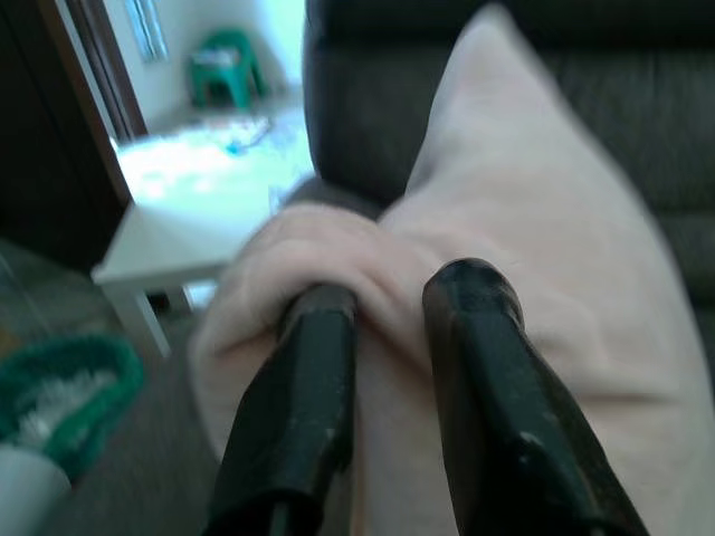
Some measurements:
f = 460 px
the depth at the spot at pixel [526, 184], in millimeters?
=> ~167 mm
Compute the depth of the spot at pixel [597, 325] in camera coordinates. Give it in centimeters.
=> ~11.7 cm
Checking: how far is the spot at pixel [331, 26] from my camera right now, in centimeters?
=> ~56.6 cm
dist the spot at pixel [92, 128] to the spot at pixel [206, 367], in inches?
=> ~42.3 in
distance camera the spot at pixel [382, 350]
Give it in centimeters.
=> ~9.7 cm
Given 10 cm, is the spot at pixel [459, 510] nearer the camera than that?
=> yes
